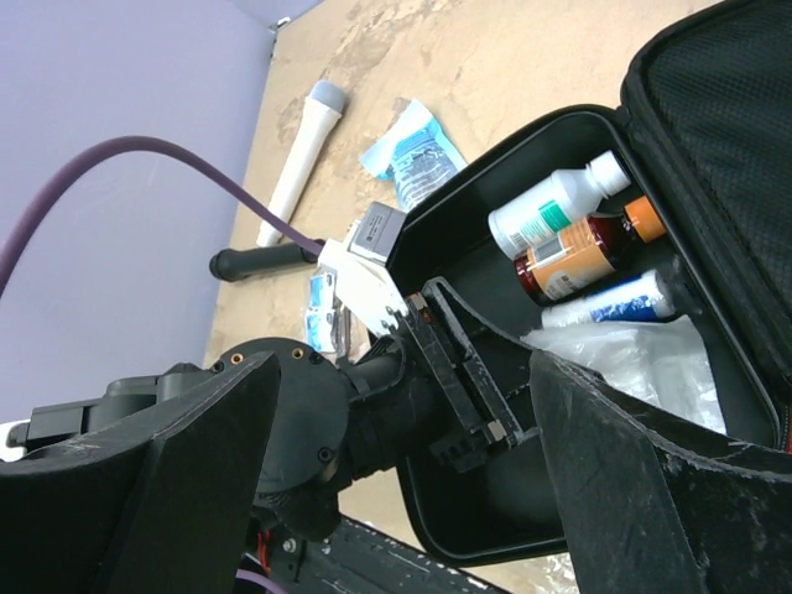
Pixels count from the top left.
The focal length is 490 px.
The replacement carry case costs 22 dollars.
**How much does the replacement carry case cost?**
The replacement carry case costs 22 dollars.

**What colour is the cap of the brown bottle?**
Orange

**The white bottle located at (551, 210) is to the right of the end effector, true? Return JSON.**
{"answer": true}

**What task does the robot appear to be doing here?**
It seems to be packing items into, or picking them out of, an open black case.

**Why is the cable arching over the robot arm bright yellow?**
The cable isn't yellow; it is purple.

